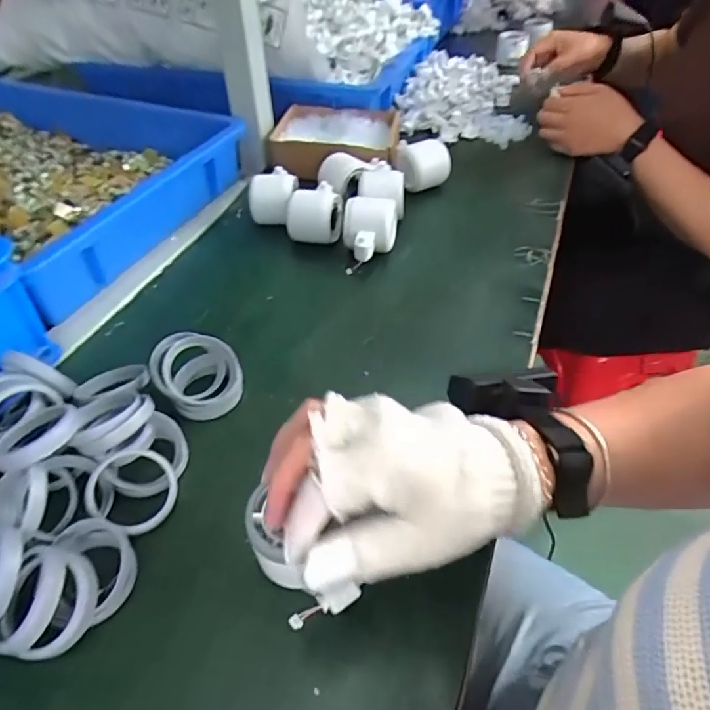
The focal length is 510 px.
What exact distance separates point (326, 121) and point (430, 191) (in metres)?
0.228

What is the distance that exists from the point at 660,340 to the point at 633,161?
29.8 cm

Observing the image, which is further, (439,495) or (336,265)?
(336,265)

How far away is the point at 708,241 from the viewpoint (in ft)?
2.342

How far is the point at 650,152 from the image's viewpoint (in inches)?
28.11

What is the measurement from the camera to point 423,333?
0.503m

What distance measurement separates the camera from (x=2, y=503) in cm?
35.7

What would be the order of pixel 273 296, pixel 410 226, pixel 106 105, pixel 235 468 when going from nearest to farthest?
pixel 235 468 < pixel 273 296 < pixel 410 226 < pixel 106 105

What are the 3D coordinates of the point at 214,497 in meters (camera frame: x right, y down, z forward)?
(-0.104, 0.106, 0.378)

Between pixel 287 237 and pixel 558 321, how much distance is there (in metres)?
0.468

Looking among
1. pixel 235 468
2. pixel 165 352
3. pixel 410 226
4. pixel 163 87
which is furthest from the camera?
pixel 163 87

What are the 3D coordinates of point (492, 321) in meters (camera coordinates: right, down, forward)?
(0.137, -0.033, 0.509)

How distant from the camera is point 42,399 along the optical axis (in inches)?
15.43

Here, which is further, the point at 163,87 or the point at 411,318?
the point at 163,87

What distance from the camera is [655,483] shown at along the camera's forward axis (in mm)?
318

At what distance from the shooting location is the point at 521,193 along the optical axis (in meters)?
0.683

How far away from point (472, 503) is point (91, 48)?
101.2 cm

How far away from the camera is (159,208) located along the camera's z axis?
0.604 metres

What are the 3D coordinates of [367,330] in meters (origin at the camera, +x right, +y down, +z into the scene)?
(0.012, -0.024, 0.497)

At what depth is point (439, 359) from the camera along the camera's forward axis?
0.487 metres

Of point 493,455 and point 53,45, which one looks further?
point 53,45

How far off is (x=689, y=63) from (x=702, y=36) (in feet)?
0.170

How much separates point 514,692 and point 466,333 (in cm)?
30.1
